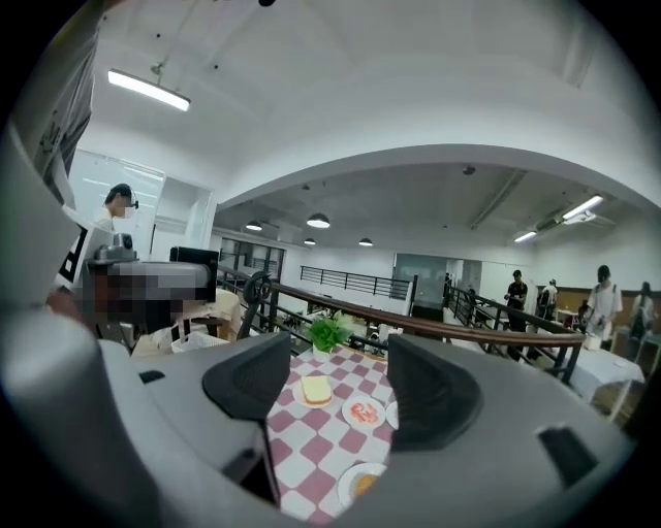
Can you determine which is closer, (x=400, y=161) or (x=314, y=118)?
(x=400, y=161)

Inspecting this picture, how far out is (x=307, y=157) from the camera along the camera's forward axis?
1.397 m

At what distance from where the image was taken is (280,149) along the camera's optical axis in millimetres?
1705

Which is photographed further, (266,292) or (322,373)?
(266,292)

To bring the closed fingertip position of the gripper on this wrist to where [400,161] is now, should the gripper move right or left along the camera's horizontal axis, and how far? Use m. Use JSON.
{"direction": "right", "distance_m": 0.529}

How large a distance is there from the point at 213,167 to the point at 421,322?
3.858 m

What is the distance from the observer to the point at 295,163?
147.6 centimetres

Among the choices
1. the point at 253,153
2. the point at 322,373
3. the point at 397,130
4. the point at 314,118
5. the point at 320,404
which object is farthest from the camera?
the point at 253,153

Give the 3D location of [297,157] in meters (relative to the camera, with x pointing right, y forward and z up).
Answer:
(-0.389, 1.476, 1.114)

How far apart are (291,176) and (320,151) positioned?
43.0 centimetres

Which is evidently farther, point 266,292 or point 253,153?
point 253,153

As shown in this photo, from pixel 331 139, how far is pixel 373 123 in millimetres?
424

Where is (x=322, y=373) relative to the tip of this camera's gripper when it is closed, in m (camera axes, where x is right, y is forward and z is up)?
(-0.045, 0.517, -0.470)

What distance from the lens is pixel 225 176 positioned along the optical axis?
2517mm

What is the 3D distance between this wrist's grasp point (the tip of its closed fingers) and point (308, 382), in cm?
60.6

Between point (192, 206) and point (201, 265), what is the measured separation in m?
2.473

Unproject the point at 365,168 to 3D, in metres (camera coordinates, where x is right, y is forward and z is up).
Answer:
(0.274, 1.249, 0.815)

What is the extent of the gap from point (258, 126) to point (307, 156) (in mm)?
1893

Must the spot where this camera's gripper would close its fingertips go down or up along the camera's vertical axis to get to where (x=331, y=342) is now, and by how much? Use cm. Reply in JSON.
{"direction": "down", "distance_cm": 30.2}

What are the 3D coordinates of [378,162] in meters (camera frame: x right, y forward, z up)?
(0.364, 1.131, 0.807)

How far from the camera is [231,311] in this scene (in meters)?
1.230

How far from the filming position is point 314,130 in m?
1.417

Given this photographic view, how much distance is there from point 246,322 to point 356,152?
1.393 metres

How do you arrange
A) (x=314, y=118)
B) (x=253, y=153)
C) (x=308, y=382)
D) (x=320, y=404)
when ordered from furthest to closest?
(x=253, y=153)
(x=314, y=118)
(x=308, y=382)
(x=320, y=404)

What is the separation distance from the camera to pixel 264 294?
81.6cm

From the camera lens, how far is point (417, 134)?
2.809 feet

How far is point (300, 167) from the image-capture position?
1429mm
